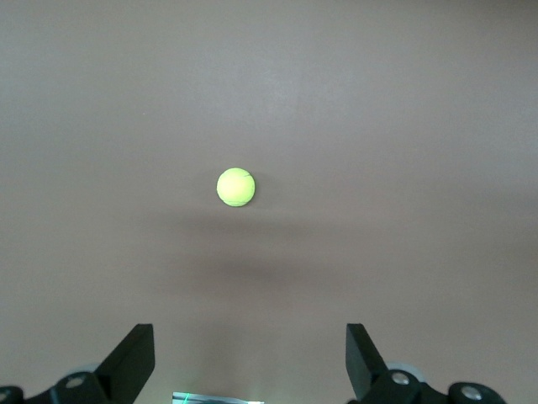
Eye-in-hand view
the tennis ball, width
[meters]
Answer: 0.063 metres
